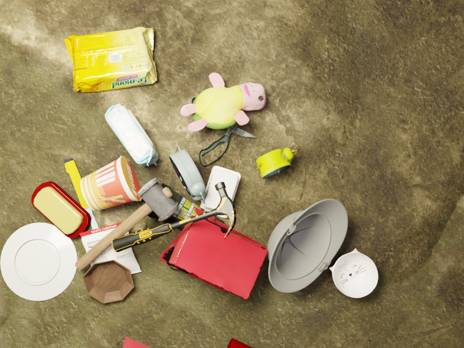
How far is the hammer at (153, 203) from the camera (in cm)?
110.9
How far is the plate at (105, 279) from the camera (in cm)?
115.8
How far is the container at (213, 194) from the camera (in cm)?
118.1
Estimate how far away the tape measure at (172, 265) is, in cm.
117.5
